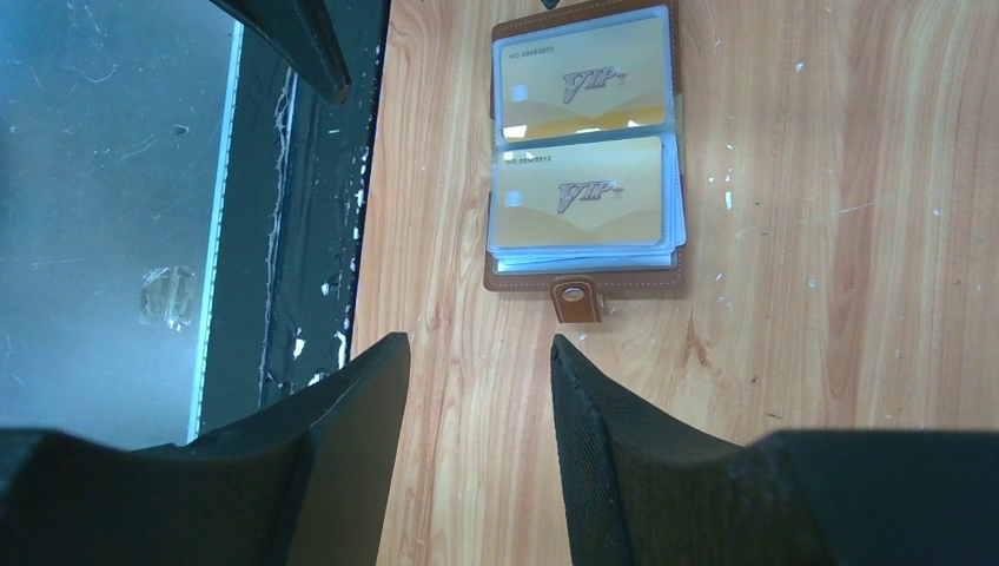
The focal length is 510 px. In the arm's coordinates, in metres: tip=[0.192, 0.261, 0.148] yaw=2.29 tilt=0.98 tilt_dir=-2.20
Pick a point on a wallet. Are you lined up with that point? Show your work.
Wallet: at (619, 224)
Where the gripper would land if lowered vertically: (562, 335)
Gap right in the image ≈ 0.032 m
Gap up in the image ≈ 0.055 m
Image right, in the arm's axes = (cos(yaw), sin(yaw)) = (cos(2.29), sin(2.29)) = (-0.659, 0.752)
Image up, in the arm's axes = (-sin(yaw), cos(yaw)) = (-0.752, -0.659)
Move = gap right · image right + gap up · image up = 0.032 · (-0.659, 0.752) + 0.055 · (-0.752, -0.659) = (-0.062, -0.012) m
Goal = tip + move = (0.192, 0.261) + (-0.062, -0.012) = (0.130, 0.249) m
Distance to move = √((-0.062)² + (-0.012)²) = 0.063 m
Lined up (within 0.02 m)? 0.063 ≥ 0.02, so no
